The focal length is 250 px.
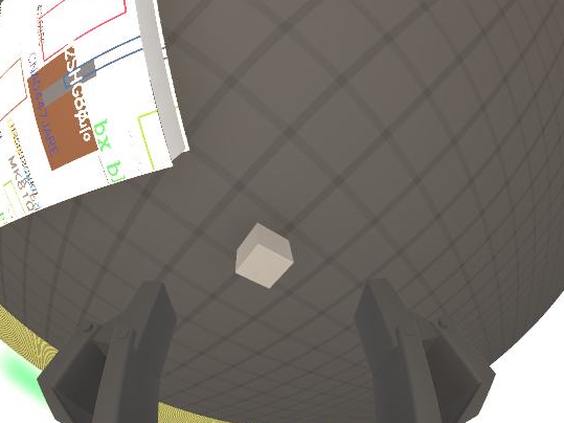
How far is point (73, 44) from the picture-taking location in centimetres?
7.0

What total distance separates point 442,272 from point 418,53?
0.680 ft

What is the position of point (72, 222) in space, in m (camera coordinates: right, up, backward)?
(-0.171, -0.007, -0.150)

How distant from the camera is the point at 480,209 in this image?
0.187m

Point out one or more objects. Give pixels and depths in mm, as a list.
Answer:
- block [264,257]: 148 mm
- book [64,94]: 81 mm

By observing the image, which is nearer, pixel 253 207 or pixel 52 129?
pixel 52 129

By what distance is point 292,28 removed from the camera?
4.50 inches

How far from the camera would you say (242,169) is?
0.150 m

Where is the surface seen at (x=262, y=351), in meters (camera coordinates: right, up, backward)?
(-0.020, -0.154, -0.241)

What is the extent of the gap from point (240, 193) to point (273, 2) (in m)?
0.122

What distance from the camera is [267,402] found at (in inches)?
12.77

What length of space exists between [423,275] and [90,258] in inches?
12.39

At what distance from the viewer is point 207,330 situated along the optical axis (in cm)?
21.7

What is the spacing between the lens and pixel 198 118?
132 mm

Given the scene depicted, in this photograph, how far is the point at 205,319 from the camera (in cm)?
20.9

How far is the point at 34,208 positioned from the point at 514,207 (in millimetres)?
442

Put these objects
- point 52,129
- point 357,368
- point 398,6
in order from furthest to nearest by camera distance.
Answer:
point 357,368, point 398,6, point 52,129
